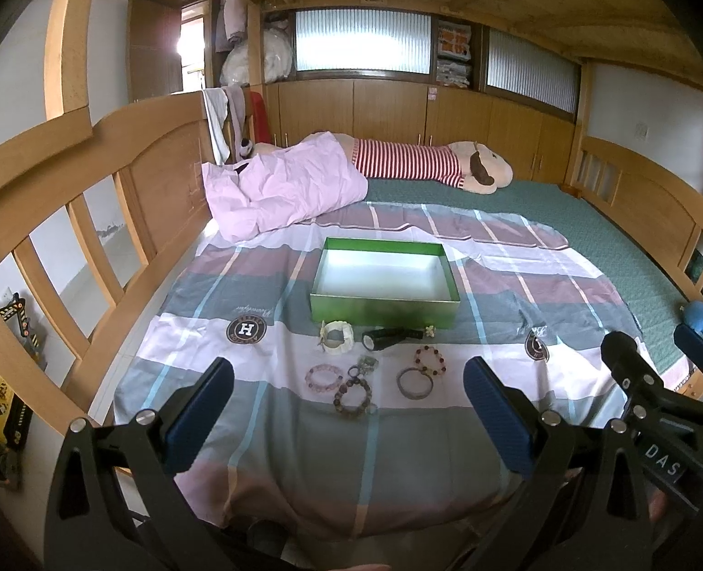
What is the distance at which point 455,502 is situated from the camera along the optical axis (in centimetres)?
27.5

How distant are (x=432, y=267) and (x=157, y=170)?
2.346 feet

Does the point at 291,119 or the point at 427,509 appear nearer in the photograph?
the point at 427,509

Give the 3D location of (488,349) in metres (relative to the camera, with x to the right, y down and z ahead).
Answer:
(0.261, 0.123, 0.478)

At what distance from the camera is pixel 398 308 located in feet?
1.629

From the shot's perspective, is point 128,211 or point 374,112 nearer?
point 128,211

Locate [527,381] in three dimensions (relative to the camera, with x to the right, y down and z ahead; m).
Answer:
(0.319, 0.175, 0.413)

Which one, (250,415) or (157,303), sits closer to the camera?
(250,415)

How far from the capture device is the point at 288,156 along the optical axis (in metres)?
0.882

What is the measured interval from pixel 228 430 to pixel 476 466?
0.366 m

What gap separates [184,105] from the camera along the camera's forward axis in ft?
1.775

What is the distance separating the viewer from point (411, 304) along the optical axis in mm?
489

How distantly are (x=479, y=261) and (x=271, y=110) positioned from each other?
1.241 metres

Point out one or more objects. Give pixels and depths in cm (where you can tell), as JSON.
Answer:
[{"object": "pink bead bracelet", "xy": [320, 378]}, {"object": "grey bangle", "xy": [414, 384]}, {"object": "red bead bracelet", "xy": [430, 359]}, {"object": "black watch", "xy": [391, 339], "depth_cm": 49.7}, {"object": "empty green box", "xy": [384, 311], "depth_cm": 50.2}, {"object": "striped plush toy", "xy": [439, 165], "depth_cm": 116.3}]

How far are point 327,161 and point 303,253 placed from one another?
0.394 meters

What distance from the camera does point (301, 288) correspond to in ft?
2.011

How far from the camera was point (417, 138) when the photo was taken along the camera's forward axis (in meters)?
1.311

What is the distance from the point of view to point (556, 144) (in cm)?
123.9
